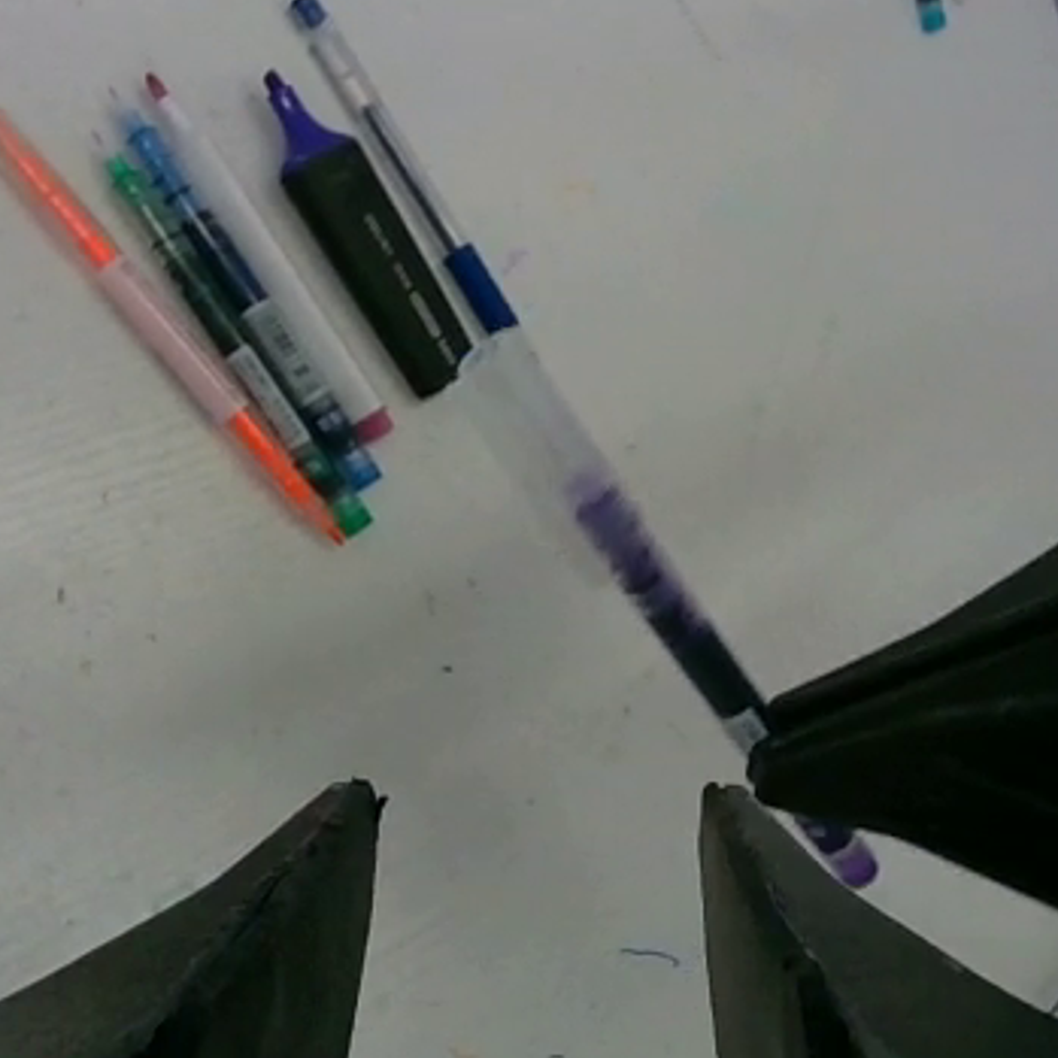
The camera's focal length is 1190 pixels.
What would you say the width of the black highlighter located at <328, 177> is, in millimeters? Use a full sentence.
Measured across, the black highlighter located at <328, 177> comes to 25 millimeters.
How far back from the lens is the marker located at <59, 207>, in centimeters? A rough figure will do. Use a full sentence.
The distance between the lens and the marker located at <59, 207> is 29 centimeters.
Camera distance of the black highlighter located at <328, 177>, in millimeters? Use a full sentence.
From the viewpoint of this photo, the black highlighter located at <328, 177> is 329 millimeters away.
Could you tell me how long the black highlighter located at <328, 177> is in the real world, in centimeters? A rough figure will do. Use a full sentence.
Taking its longest dimension, the black highlighter located at <328, 177> measures about 10 centimeters.
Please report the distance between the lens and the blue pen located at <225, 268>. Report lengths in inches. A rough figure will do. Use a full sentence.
The z-distance from the camera to the blue pen located at <225, 268> is 12 inches.
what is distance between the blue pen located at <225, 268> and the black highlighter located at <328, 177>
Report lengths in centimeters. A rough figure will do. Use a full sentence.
From the blue pen located at <225, 268> to the black highlighter located at <328, 177> it is 4 centimeters.
